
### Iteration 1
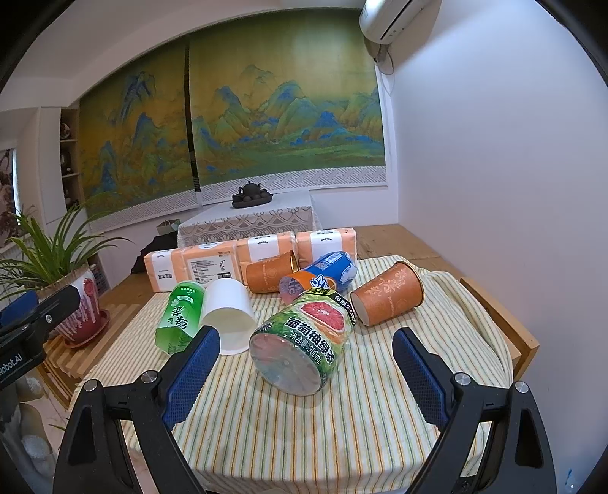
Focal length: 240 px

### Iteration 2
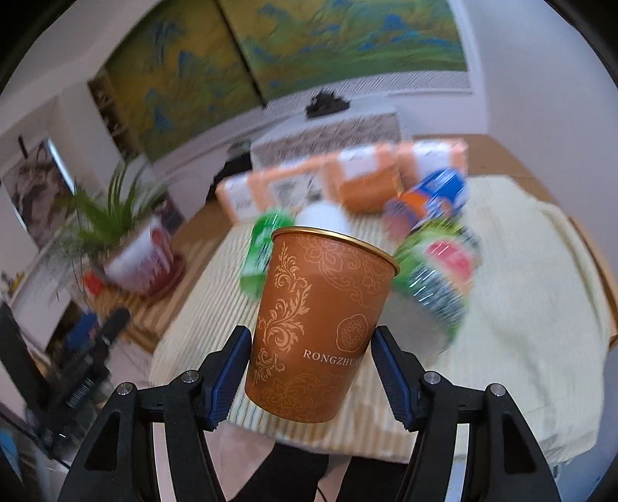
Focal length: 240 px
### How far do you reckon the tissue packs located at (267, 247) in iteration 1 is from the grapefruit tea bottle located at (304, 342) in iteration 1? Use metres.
~0.270m.

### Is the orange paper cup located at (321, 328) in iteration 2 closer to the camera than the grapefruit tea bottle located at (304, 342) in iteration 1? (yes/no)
Yes.

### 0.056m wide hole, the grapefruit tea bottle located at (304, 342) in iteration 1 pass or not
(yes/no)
No.

